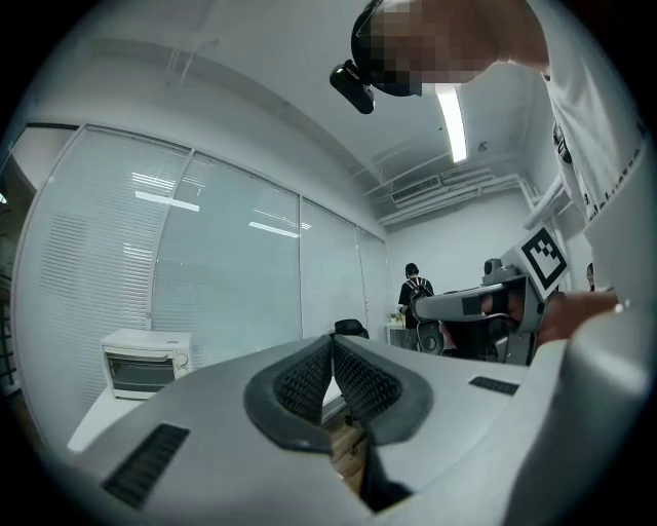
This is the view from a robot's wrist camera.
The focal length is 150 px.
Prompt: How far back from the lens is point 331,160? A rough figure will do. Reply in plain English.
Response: The distance between the lens and point 331,160 is 2.2 metres.

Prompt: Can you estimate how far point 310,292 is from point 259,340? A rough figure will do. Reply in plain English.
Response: The segment joining point 259,340 and point 310,292 has a length of 0.6 metres.

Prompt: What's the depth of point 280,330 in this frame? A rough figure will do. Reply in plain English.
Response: In camera coordinates, point 280,330 has a depth of 1.1 metres.

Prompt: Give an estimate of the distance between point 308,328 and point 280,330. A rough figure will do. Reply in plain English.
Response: distance from point 308,328 to point 280,330 is roughly 0.3 metres

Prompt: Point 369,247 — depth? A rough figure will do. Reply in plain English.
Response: The depth of point 369,247 is 2.5 metres.

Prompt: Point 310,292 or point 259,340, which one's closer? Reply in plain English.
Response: Of the two, point 259,340 and point 310,292, the one nearest the camera is point 259,340.

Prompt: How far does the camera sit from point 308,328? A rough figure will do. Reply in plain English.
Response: By my estimate, point 308,328 is 1.3 metres from the camera.

